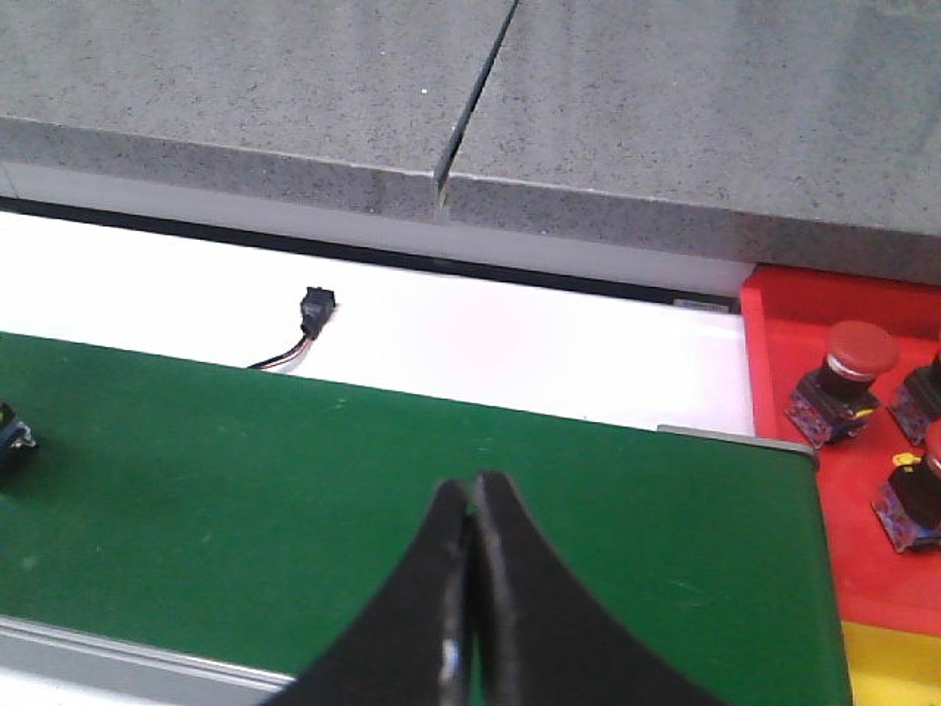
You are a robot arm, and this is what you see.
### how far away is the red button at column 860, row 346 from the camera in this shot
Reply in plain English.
As far as I can tell, the red button at column 860, row 346 is 0.398 m from the camera.

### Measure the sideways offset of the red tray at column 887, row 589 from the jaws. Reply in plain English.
Seen from the wrist camera, the red tray is offset from the fingertips by 0.216 m to the right.

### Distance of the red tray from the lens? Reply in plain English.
From the lens, the red tray is about 0.382 m away.

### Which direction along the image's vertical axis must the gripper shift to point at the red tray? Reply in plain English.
For the jaws to point directly at the red tray, the camera frame direction is down.

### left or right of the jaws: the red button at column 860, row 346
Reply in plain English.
With the gripper as reference, the red button at column 860, row 346 sits to the right.

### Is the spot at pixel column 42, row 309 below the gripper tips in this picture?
No.

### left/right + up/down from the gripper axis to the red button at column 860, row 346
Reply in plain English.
To center the red button at column 860, row 346 on the tool axis, the gripper moves 0.210 m to the right and 0.074 m down.

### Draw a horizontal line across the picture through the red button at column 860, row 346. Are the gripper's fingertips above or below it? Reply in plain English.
In the picture, the gripper's fingertips are below the red button at column 860, row 346.

